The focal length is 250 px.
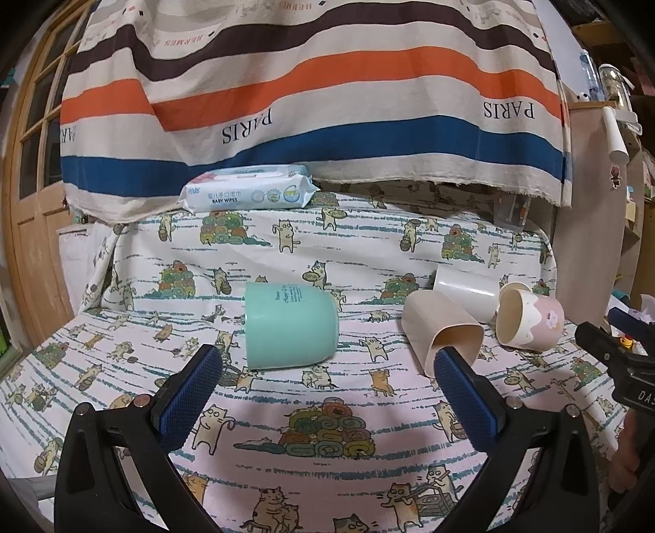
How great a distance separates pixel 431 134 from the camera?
1.069 ft

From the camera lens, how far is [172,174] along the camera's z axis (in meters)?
0.36

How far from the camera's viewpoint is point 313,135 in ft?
1.27

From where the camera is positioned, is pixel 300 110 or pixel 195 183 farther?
pixel 300 110

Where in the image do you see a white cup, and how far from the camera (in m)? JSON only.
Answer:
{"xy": [467, 293], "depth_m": 0.342}

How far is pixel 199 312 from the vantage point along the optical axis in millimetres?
374

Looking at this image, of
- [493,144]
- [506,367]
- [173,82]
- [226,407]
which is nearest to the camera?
[226,407]

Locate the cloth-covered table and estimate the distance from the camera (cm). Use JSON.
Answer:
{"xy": [328, 463], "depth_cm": 15.0}

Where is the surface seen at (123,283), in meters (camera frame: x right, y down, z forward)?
(-0.362, 0.016, 0.341)

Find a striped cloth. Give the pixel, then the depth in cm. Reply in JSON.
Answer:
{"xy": [311, 90], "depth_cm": 34.7}

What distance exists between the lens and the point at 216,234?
1.166 ft

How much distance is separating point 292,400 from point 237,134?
45.1 centimetres

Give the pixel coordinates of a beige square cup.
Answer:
[444, 334]

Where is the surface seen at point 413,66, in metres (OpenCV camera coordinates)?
(0.146, -0.349, 0.297)

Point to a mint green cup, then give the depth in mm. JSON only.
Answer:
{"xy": [288, 326], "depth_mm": 221}

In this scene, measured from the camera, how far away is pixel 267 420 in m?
0.19

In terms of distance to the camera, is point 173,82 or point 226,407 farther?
point 173,82

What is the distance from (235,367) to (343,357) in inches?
4.89

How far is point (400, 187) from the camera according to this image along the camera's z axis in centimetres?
52.1

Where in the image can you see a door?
(32, 197)

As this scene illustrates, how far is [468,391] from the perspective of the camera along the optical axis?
0.07 m

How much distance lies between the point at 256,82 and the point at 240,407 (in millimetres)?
501

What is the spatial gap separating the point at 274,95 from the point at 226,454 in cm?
50.8
